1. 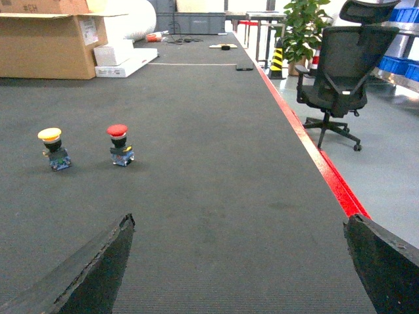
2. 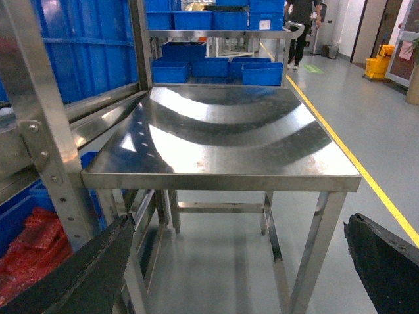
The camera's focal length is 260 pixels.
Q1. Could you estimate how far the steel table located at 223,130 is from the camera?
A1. Approx. 0.700 metres

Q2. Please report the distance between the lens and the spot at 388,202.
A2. Approx. 1.667 metres

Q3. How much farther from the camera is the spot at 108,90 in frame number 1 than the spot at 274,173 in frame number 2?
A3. 0.525 metres

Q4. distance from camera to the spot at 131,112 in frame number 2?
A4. Approx. 0.828 metres

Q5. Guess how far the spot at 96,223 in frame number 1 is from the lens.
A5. Approx. 0.406 metres

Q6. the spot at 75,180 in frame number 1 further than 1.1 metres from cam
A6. No

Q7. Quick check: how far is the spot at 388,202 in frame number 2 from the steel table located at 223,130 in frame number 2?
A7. Approx. 1.521 metres

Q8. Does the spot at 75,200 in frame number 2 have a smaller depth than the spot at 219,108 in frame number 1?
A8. Yes

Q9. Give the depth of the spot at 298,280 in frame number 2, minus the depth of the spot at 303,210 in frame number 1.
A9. 0.281 metres

